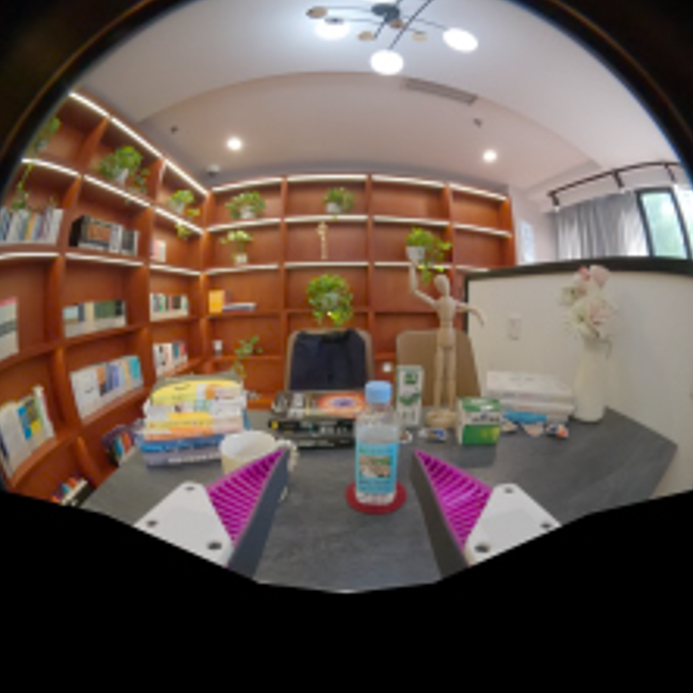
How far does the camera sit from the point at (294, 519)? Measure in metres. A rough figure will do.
0.29 metres, roughly.

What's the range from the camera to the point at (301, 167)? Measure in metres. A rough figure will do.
It's about 2.16 metres away.

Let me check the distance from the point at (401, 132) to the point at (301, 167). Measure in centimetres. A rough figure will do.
Straight line: 101 centimetres.

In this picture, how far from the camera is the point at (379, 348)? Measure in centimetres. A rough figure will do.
It's about 258 centimetres away.

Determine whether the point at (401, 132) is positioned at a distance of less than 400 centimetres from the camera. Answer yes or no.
Yes

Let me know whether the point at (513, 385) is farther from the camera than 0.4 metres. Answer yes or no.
Yes

